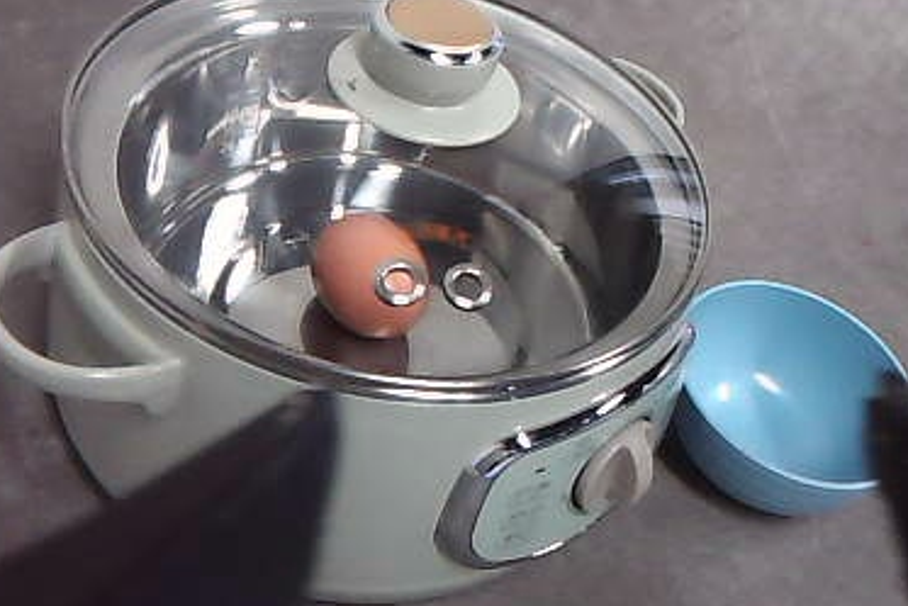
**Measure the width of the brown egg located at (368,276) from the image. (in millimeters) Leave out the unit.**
47

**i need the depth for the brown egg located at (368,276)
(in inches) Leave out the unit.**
17.9

